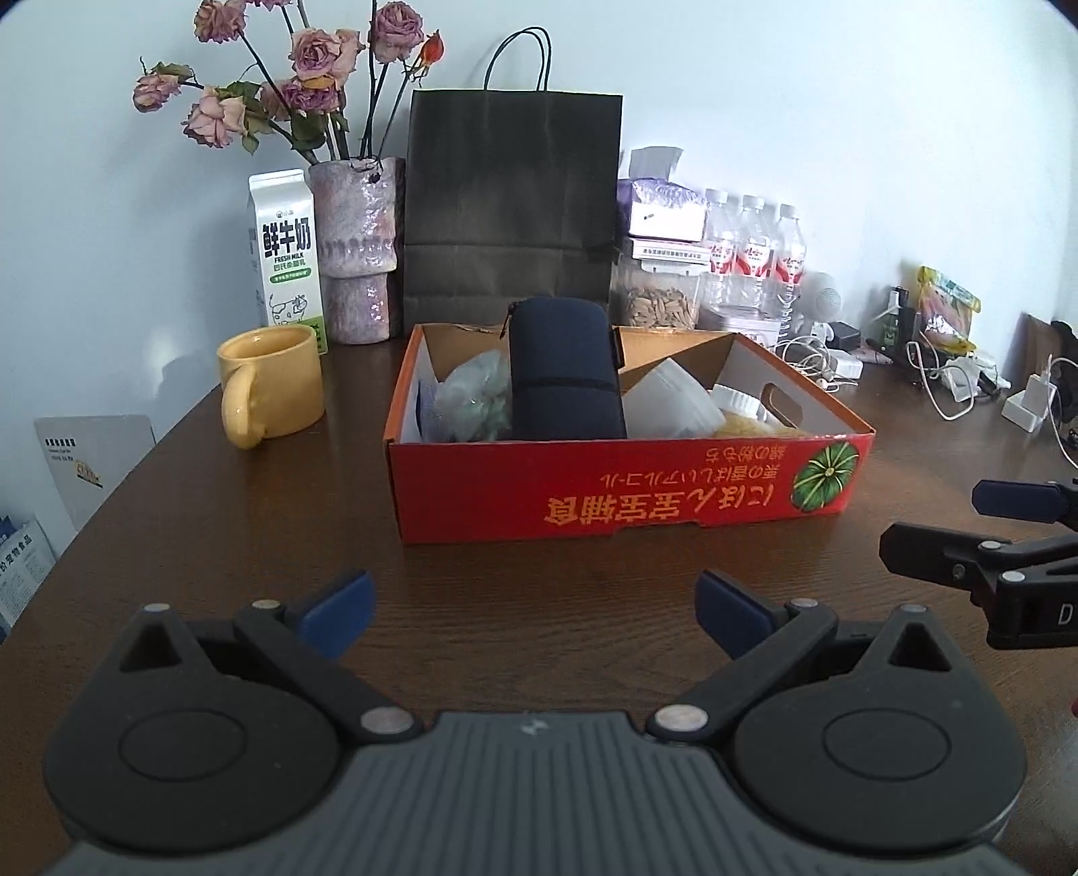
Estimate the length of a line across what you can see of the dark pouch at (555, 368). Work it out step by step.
Real size ≈ 6.8 cm
Edge pixels: (511, 370), (616, 366)
Apparent size = √((616 − 511)² + (370 − 366)²) = 105 px
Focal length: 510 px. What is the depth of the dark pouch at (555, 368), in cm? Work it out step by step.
Depth = focal length × real size / apparent size = 510 × 6.8 / 105 = 33.0 cm
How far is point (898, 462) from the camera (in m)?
0.413
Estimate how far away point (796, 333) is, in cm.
71.6
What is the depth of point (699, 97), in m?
0.562
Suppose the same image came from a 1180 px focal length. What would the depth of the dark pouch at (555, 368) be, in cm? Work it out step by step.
Depth = focal length × real size / apparent size = 1180 × 6.8 / 105 = 76.4 cm
